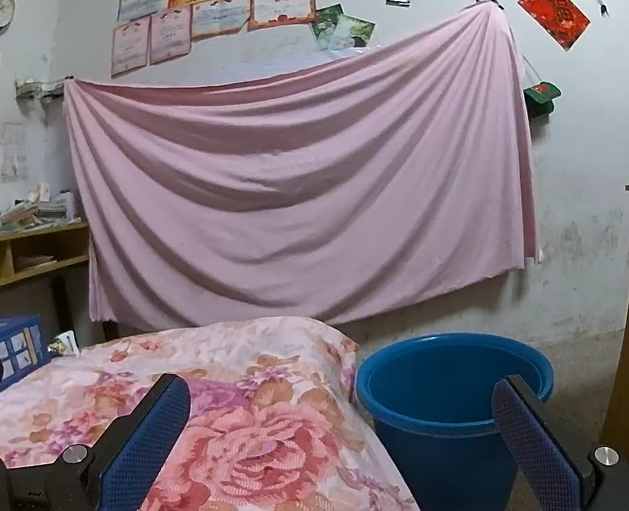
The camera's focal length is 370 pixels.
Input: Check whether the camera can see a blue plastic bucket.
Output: yep
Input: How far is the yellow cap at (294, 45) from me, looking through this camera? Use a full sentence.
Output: I can't tell, because I don't see any yellow cap.
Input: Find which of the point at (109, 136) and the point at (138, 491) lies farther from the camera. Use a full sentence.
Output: Of the point at (109, 136) and the point at (138, 491), the more remote from the camera is the point at (109, 136).
